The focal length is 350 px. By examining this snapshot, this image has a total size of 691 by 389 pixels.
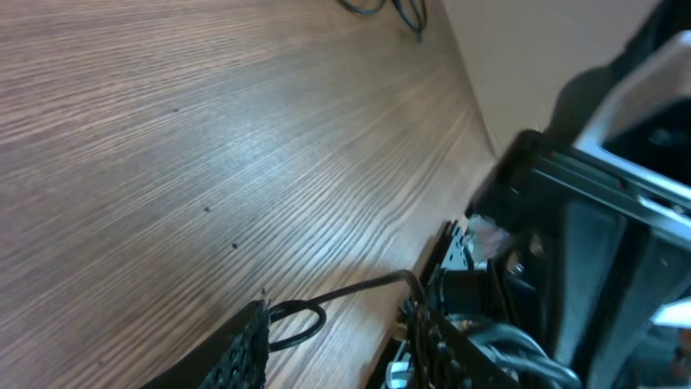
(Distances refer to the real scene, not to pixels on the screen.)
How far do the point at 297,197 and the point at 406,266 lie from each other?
213 millimetres

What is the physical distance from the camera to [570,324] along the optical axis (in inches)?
4.96

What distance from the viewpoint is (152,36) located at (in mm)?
264

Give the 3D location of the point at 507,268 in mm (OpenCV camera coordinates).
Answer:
(79, 36, 170)

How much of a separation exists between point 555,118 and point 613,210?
90 millimetres

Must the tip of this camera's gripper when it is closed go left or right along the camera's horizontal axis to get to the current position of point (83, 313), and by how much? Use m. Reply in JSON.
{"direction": "left", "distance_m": 0.154}

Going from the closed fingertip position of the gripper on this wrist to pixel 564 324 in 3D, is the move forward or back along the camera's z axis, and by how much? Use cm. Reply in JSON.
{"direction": "forward", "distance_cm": 3.1}

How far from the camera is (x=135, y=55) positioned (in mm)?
252

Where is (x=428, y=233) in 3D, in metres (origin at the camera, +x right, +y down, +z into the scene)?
(0.129, 0.060, 0.551)

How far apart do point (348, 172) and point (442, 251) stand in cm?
22.4

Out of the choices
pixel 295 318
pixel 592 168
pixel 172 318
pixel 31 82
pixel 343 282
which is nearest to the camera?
pixel 592 168

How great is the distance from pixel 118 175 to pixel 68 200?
0.03 meters

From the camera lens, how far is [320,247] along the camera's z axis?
36.4 centimetres

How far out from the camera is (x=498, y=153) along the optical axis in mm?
904

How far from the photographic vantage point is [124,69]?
245 millimetres

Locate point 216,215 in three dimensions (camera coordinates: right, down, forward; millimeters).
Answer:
(-104, 16, 281)

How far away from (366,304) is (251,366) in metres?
0.34

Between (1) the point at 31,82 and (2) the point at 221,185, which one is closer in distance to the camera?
(1) the point at 31,82

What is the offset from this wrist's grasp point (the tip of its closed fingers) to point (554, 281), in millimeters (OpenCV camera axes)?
(81, -1, 38)

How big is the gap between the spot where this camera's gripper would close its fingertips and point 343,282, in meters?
0.29

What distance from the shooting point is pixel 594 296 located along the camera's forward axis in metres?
0.13

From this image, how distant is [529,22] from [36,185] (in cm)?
85.7

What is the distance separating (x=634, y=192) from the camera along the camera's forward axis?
142mm

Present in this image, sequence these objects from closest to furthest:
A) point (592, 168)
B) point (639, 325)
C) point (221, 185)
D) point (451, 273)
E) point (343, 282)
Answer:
point (639, 325) < point (592, 168) < point (221, 185) < point (343, 282) < point (451, 273)

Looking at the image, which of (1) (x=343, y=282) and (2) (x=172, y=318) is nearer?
(2) (x=172, y=318)

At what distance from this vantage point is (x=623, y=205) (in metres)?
0.14
